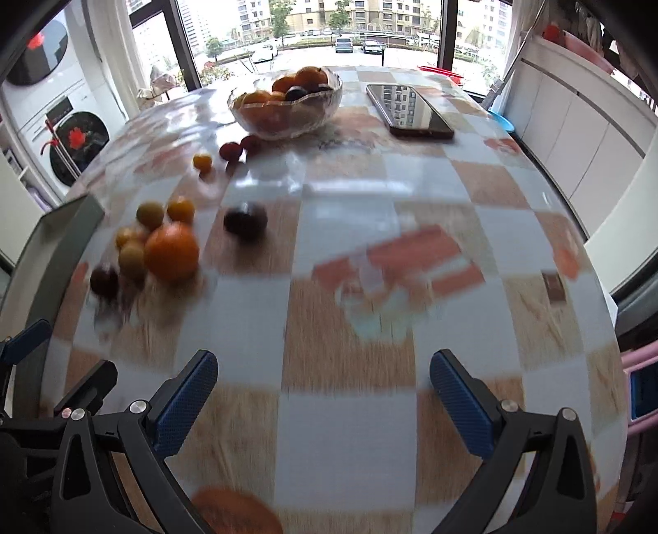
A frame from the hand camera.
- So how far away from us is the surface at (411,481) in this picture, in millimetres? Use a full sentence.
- Along the camera's viewing axis, the surface at (411,481) is 85 mm out.
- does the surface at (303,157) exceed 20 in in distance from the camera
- No
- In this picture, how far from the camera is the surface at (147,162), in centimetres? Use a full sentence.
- The estimated depth of the surface at (147,162) from the camera is 25.3 cm.
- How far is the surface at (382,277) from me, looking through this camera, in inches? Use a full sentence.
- Measured from the camera, the surface at (382,277) is 5.5 in away.
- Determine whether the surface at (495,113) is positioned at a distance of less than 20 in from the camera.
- No
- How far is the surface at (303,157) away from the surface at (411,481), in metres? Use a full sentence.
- The distance from the surface at (303,157) to the surface at (411,481) is 0.245 m.
